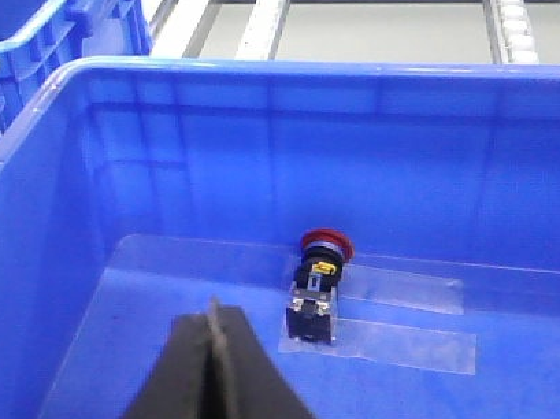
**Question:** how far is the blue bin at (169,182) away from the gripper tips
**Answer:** Roughly 39.4 cm.

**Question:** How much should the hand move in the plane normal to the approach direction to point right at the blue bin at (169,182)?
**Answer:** Left 2.7 cm, down 11.1 cm.

